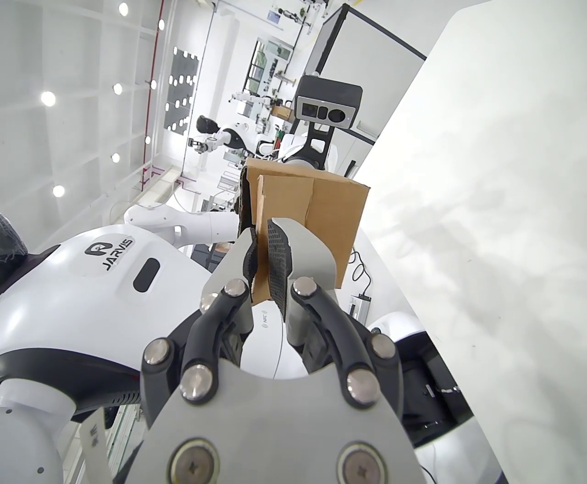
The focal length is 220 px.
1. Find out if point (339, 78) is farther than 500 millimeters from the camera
yes
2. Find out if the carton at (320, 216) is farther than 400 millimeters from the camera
no
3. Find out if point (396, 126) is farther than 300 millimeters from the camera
yes
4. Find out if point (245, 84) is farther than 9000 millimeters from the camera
no
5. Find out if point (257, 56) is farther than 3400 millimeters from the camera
yes
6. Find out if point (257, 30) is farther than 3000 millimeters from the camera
yes
